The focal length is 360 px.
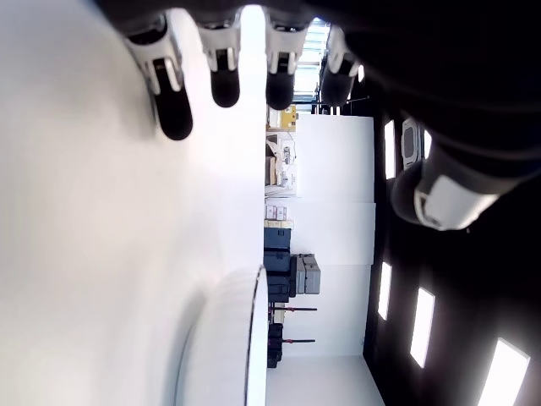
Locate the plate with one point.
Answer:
[224,347]

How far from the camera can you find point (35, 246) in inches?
2.41

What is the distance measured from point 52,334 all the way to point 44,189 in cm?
3.3

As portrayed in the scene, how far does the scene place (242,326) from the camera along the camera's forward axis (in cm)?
13.6

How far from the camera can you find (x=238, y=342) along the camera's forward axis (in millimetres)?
130

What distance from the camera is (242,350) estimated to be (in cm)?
12.7

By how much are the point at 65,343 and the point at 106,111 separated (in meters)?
0.06

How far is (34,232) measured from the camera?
0.199 feet

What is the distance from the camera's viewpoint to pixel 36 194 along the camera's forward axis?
0.06 metres

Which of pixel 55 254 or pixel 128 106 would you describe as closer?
pixel 55 254

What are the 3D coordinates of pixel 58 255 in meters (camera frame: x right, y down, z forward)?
(-0.049, 0.012, 0.070)

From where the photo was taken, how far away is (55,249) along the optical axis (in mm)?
69

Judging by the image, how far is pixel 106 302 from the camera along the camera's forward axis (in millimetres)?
91

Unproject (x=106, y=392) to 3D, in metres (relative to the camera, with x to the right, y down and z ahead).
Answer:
(-0.049, 0.057, 0.085)

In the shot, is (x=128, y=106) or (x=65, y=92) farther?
(x=128, y=106)

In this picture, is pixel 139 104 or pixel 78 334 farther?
pixel 139 104

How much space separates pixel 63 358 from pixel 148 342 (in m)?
0.06
